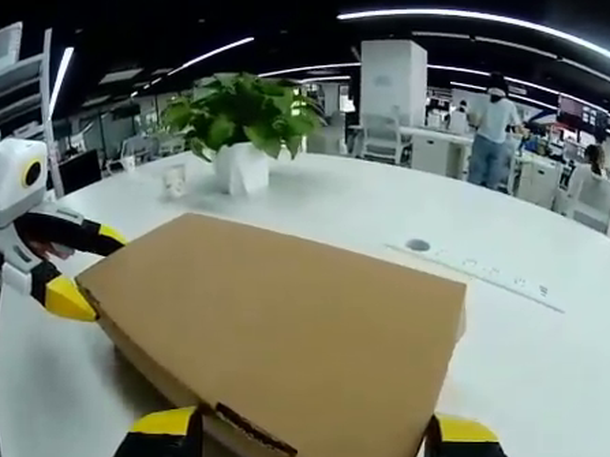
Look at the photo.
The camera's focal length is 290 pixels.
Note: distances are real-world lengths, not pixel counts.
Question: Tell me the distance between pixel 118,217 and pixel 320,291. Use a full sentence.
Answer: In the real scene, pixel 118,217 and pixel 320,291 are separated by 68.9 cm, point to point.

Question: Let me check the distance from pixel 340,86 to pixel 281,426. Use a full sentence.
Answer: Going straight from pixel 340,86 to pixel 281,426 covers 653.0 cm.

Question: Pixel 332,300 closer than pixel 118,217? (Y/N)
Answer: Y

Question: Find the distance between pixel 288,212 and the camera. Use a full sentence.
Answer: From the lens, pixel 288,212 is about 56.6 cm away.

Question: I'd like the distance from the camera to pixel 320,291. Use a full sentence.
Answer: From where the picture was taken, pixel 320,291 is about 16.0 cm away.

